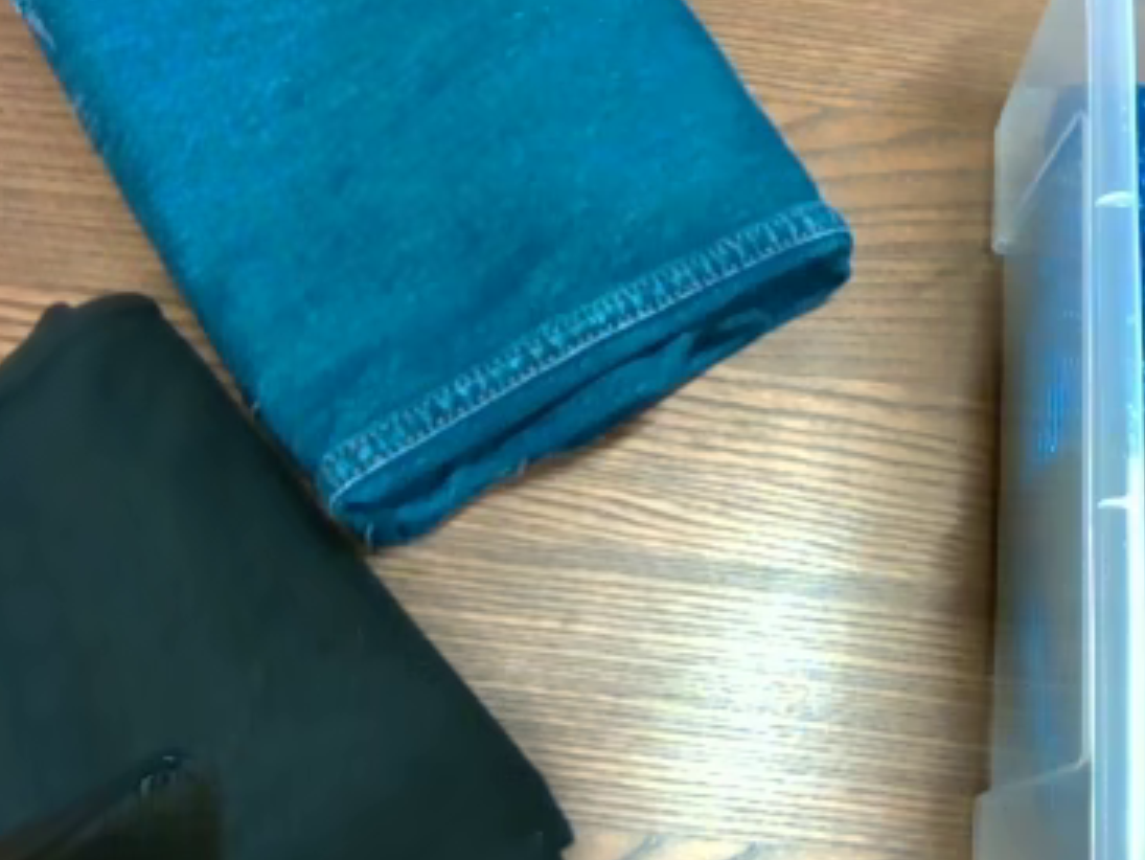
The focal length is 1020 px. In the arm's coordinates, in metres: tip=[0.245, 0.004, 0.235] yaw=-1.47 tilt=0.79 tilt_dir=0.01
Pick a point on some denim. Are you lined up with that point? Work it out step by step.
Denim: at (487, 215)
Spot straight below the gripper: (628, 801)
Offset right in the image ≈ -0.052 m
Offset up in the image ≈ 0.171 m
Image right, in the arm's axes = (cos(yaw), sin(yaw)) = (cos(-1.47), sin(-1.47)) = (0.101, -0.995)
Image up, in the arm's axes = (-sin(yaw), cos(yaw)) = (0.995, 0.101)
Move = offset right × image right + offset up × image up = -0.052 × (0.101, -0.995) + 0.171 × (0.995, 0.101) = (0.165, 0.069) m
Target = tip + move = (0.245, 0.004) + (0.165, 0.069) = (0.410, 0.073) m
Length of the move = √(0.165² + 0.069²) = 0.179 m
Lined up (within 0.02 m)? 0.179 ≥ 0.02, so no
